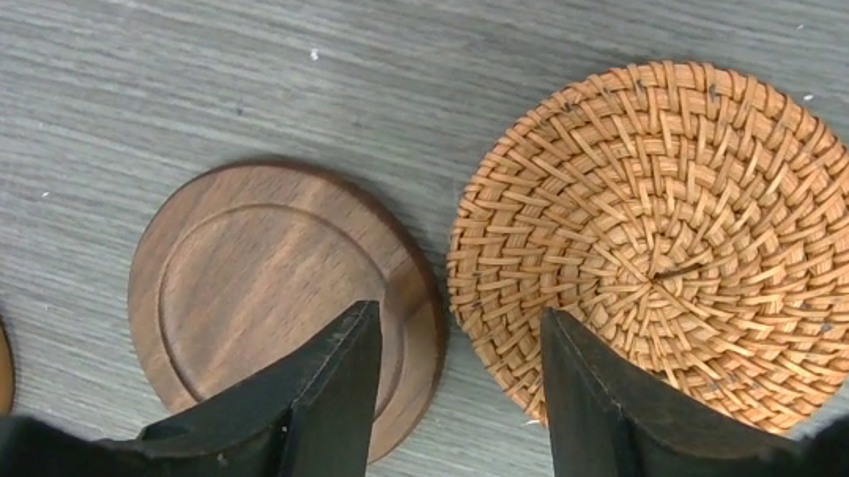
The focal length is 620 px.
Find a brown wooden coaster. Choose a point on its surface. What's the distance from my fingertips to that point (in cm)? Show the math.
Where the fingertips would meet: at (460, 316), depth ≈ 14.9 cm
Brown wooden coaster: at (257, 252), depth ≈ 16.1 cm
Ahead = object depth − fingertip depth = 16.1 − 14.9 = 1.2 cm
Right of the fingertips ≈ -5.3 cm
Down from the fingertips ≈ -1.5 cm
Straight-line distance = √(ahead² + right² + down²) = √(1.2² + (-5.3)² + (-1.5)²) = 5.6 cm
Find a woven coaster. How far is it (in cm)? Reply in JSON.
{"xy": [670, 203], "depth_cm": 13.9}
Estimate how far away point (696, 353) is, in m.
0.145
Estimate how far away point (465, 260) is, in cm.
15.0
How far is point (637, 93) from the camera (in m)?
0.136
